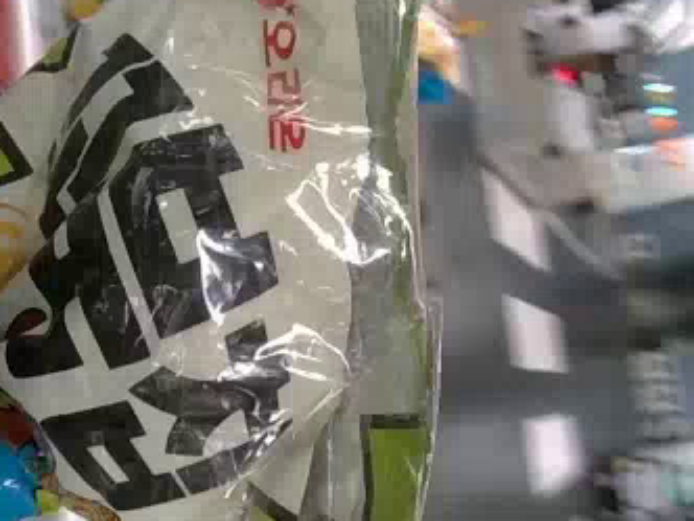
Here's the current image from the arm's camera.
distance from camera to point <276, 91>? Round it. 6 inches
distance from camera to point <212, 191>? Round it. 6 inches
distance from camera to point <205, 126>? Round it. 6 inches
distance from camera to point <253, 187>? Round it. 6 inches
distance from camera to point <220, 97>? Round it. 6 inches
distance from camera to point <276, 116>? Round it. 6 inches
